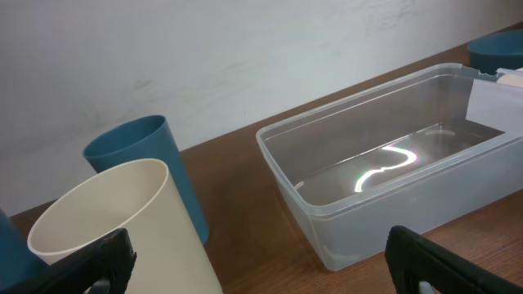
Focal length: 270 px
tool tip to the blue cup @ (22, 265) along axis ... 0.116 metres
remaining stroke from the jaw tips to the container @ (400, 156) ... 0.280 metres
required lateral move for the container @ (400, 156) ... Right
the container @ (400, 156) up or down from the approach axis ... Down
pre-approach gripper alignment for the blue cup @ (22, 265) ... Left 0.245 metres / down 0.154 metres
